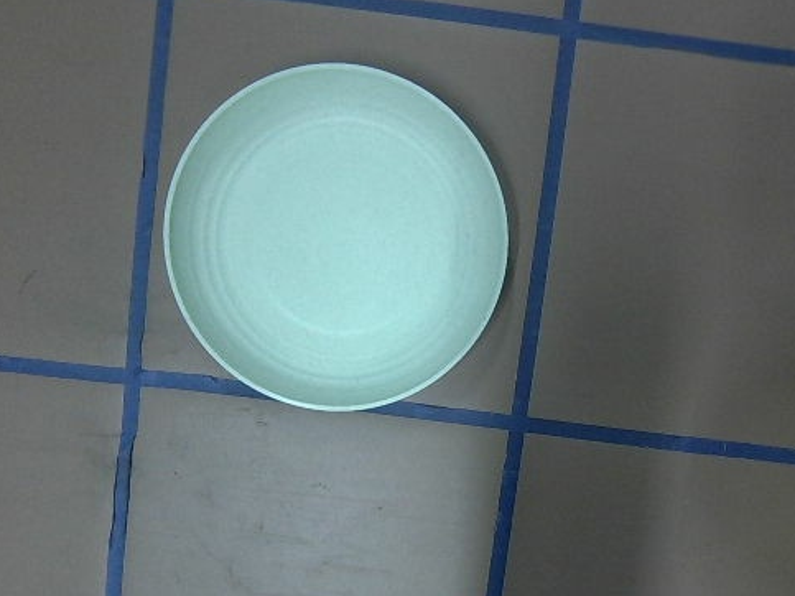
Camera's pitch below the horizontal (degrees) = 84
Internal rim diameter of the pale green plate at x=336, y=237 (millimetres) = 191
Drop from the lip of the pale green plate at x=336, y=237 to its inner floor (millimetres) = 22
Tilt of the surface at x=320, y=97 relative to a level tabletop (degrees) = 45
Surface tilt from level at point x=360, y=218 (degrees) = 0
